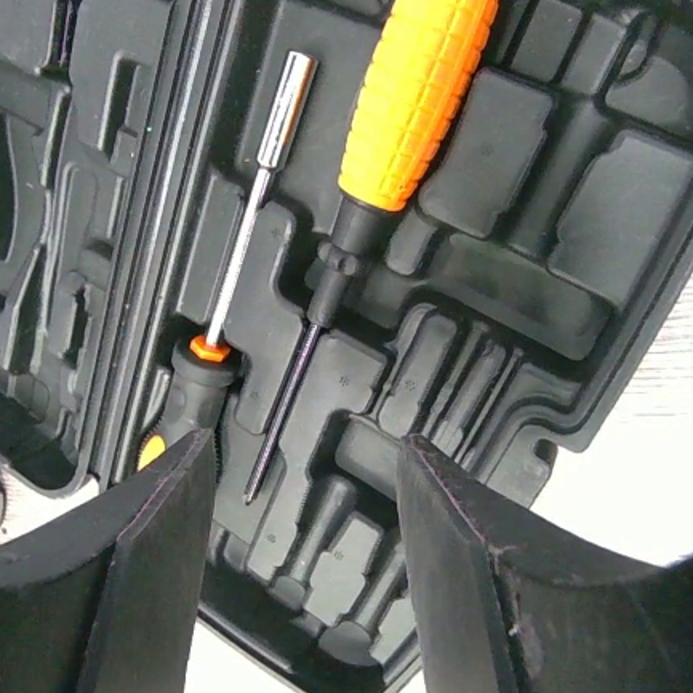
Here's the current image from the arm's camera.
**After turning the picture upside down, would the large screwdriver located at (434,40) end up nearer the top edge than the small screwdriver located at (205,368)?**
No

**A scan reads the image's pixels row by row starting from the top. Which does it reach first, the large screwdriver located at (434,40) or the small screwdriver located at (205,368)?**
The large screwdriver

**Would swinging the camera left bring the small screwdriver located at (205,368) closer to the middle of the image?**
Yes

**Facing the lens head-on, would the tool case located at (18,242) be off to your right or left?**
Right

